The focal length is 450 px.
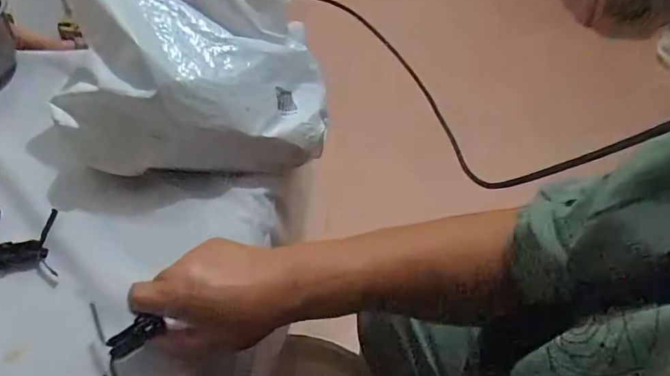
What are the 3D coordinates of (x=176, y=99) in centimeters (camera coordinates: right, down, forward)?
(-15.0, -8.3, 41.5)

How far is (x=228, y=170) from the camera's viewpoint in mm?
461

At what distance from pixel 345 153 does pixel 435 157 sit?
0.226m

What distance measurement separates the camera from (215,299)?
0.975 feet

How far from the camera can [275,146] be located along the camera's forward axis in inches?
18.08

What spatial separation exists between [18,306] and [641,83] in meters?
1.770

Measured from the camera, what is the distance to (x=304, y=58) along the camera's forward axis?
527 millimetres

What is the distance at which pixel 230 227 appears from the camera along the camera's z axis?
16.88 inches

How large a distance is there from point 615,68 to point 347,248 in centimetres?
143.7

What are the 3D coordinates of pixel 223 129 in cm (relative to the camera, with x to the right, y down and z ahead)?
(-10.9, -5.6, 43.2)

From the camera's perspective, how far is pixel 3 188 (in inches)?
18.46

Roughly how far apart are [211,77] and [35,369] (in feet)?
0.949

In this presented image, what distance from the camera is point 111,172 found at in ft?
1.473

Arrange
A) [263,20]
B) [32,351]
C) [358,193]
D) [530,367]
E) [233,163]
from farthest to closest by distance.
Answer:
[358,193]
[263,20]
[233,163]
[32,351]
[530,367]

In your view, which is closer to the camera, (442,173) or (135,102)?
(135,102)

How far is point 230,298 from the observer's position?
0.299 m

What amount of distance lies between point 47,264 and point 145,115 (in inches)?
6.48

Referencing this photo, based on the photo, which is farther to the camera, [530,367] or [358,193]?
[358,193]

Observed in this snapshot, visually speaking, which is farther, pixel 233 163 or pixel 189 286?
pixel 233 163

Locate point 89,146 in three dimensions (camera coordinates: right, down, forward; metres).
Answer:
(-0.250, -0.043, 0.441)

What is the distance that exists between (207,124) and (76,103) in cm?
13.4

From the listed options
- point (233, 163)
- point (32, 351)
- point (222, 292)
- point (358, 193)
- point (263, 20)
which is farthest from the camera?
point (358, 193)

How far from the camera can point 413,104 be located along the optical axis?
0.943m
